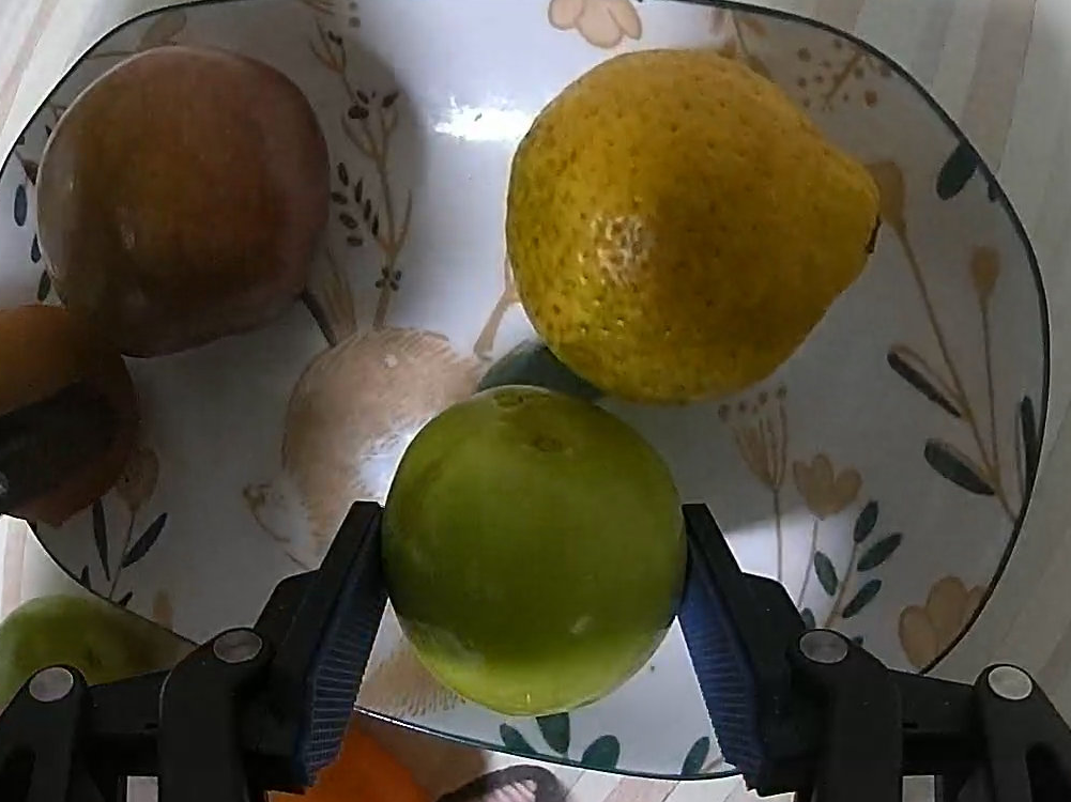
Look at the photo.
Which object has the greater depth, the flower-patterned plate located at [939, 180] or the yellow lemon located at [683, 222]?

The flower-patterned plate sits farther back.

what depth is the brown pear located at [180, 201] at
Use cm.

Roughly 9.4 centimeters.

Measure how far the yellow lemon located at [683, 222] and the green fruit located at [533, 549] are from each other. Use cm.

4.8 centimeters

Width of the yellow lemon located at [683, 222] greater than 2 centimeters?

yep

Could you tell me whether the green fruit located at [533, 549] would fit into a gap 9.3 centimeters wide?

yep

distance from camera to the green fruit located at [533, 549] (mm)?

Looks like 88 millimeters.

